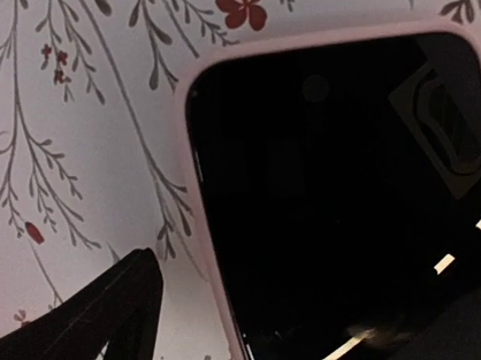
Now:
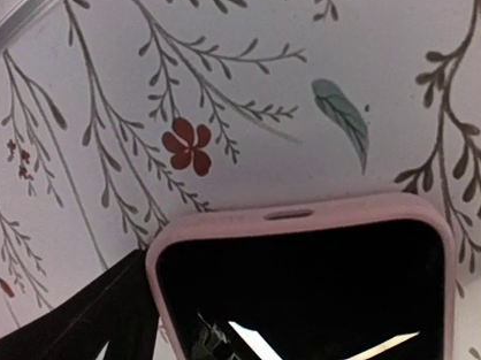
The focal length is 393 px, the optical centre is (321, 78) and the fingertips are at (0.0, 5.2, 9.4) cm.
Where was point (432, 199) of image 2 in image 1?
[476, 29]
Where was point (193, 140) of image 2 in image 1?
out of view
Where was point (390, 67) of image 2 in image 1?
out of view
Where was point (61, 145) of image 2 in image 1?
[105, 33]
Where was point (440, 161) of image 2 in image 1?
out of view
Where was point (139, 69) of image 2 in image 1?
out of view
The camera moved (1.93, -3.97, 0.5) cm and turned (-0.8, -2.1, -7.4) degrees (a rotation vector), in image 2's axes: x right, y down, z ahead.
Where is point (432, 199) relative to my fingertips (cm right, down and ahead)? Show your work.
Match in image 1: (476, 29)
Lens distortion: noticeable, but triangulation still works here
Corrected for the turn = (476, 29) rotated by (0.8, 2.1, 7.4) degrees = (499, 44)
Parallax in y = 44 - 199 = -155 px
Pixels from centre = 44 - 78 = -34 px
Depth = (focal length * move down - pixels from centre * move ahead) / parallax = (393 * (-3.97) - (-34) * 0.5) / (-155) = (-1560.21 - (-17)) / (-155) = -1543.21 / (-155) = 10.0 cm
Right of the camera ~ 3.0 cm
Down from the camera ~ 3.2 cm
From the fingertips = (right, down, depth) - fingertips = (3.0, 3.2, 10.0) - (0.0, 5.2, 9.4) = (3.0, -2.0, 0.6) cm
Between the fingers? maybe
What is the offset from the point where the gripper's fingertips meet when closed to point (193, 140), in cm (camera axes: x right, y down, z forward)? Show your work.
Match in image 1: out of view, so can't triangulate
Depth ~ 9.3 cm
Right of the camera = (x - centre x) * depth / focal length = (193 - 321) * 9.3 / 393 = -3.0 cm
Down from the camera = (y - centre y) * depth / focal length = (140 - 78) * 9.3 / 393 = 1.5 cm
From the fingertips = (right, down, depth) - fingertips = (-3.0, 1.5, 9.3) - (0.0, 5.2, 9.4) = (-3.0, -3.7, -0.1) cm
Between the fingers? no
